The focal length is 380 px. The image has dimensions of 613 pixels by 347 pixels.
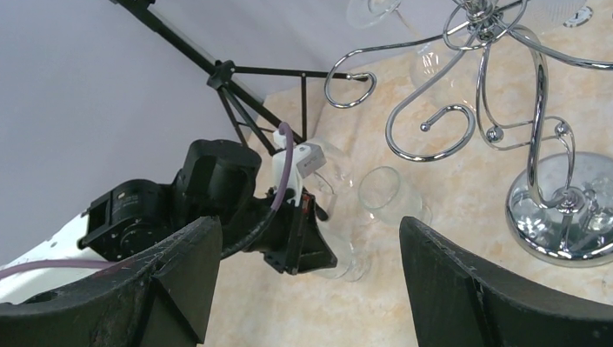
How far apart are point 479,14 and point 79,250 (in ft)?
1.25

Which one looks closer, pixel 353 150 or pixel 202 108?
pixel 353 150

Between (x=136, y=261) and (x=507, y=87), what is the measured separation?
637mm

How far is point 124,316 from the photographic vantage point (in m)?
0.07

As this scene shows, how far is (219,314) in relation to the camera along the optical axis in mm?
779

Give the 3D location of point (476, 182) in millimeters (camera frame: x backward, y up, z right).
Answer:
(-550, -13, 254)

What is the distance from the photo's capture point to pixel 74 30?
0.81m

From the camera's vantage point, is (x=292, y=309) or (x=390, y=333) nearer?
(x=390, y=333)

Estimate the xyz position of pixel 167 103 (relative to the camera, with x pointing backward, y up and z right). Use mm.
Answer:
(-945, 176, -346)

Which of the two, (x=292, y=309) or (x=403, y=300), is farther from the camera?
(x=292, y=309)

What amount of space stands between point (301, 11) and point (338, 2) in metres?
0.09

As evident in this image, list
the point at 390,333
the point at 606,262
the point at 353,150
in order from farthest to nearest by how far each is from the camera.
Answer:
the point at 353,150 → the point at 390,333 → the point at 606,262

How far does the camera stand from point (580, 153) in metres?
0.45

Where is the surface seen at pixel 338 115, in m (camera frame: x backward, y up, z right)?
(-0.845, 0.131, 0.073)

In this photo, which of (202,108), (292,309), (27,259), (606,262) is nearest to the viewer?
(27,259)

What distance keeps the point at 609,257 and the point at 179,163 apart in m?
0.87

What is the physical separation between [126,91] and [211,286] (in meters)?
0.86

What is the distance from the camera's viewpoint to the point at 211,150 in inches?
14.33

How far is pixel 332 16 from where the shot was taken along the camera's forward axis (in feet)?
2.56

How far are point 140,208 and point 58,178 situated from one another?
542mm

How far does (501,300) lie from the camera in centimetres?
7.0

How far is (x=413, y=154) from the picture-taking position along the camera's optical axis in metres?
0.65

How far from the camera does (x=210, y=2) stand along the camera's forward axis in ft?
2.75
